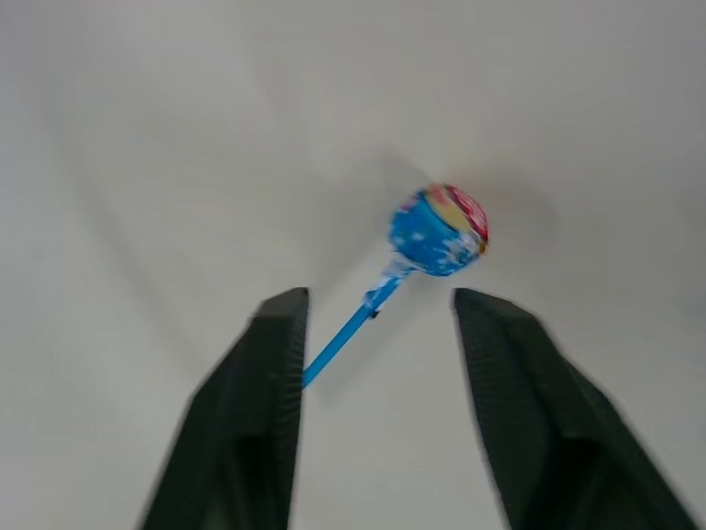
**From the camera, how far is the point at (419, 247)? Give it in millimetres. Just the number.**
117

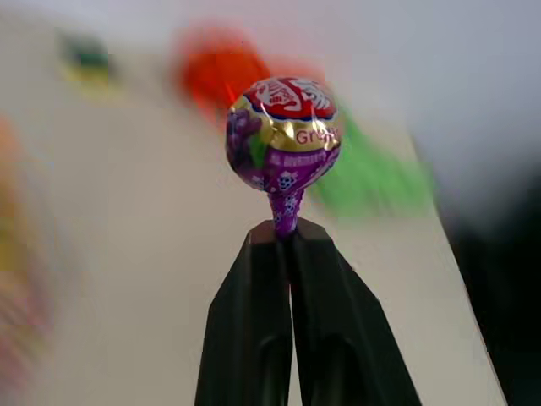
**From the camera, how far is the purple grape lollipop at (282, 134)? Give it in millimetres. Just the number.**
77

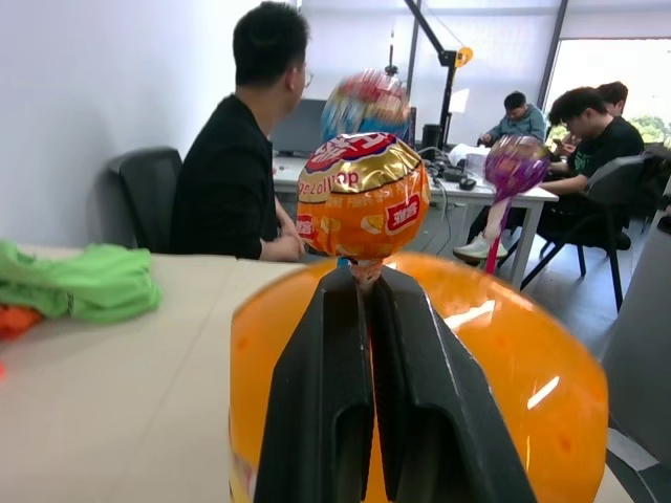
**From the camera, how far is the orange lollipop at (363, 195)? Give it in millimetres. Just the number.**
79

